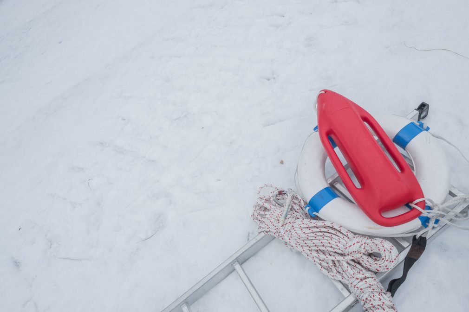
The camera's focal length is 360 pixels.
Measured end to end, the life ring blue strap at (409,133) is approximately 0.16 metres.
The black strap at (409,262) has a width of 0.04 metres.
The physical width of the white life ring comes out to 0.68 metres.
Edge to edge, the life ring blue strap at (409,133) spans 0.07 metres.
